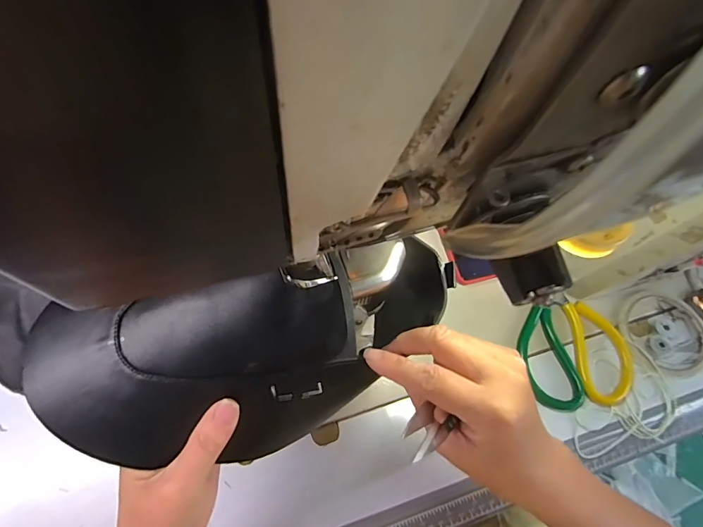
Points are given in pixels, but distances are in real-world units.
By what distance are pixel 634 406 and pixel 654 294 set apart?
0.426 ft

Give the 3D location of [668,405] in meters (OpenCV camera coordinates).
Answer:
(0.307, 0.138, 0.422)

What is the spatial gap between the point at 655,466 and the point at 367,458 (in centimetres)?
110.4

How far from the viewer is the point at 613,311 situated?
0.463 meters

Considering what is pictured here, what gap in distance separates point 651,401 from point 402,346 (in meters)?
0.315

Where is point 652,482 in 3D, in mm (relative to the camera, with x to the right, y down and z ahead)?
(753, 549, 1091)

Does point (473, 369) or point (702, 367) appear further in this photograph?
point (702, 367)

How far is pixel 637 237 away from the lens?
0.355 m

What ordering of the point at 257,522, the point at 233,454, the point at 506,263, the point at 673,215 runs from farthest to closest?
the point at 257,522, the point at 673,215, the point at 233,454, the point at 506,263

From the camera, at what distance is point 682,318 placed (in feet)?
1.525

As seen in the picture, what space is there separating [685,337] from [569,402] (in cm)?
16.1

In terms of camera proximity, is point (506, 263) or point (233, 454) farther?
point (233, 454)

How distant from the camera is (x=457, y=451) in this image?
0.244 meters

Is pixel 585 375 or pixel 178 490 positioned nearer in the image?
pixel 178 490

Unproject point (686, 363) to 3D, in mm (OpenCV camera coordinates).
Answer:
(339, 102, 442)

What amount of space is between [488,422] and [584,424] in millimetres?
246

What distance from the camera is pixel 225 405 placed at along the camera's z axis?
236 mm

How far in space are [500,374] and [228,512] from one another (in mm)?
274

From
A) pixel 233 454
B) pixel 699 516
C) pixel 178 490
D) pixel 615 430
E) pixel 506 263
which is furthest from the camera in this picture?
pixel 699 516

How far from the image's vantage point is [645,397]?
0.424 meters

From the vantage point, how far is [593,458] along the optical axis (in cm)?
40.7

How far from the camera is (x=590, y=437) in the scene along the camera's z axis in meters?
0.410

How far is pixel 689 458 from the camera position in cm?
114.0
